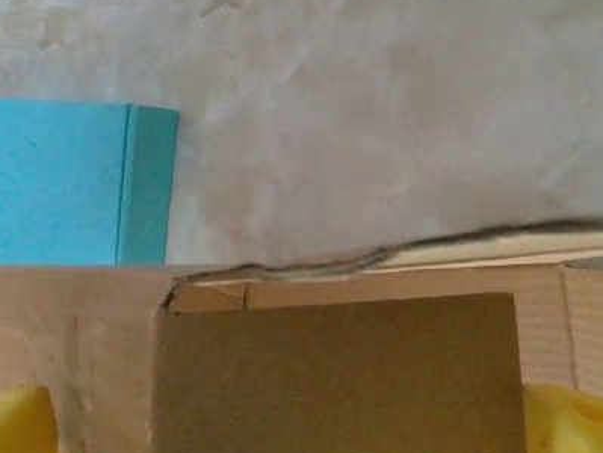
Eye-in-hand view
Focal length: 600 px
Q: Depth-wise, the box located at (339, 426) or pixel (484, 114): which comes first?
[A] pixel (484, 114)
[B] the box located at (339, 426)
A: B
Q: What's the range from the camera to pixel (231, 94)?
[A] 20 cm
[B] 15 cm
[C] 40 cm
[D] 28 cm
A: D
Q: Who is nearer to the camera, pixel (367, 240) or pixel (227, 127)?
[A] pixel (227, 127)
[B] pixel (367, 240)
A: B
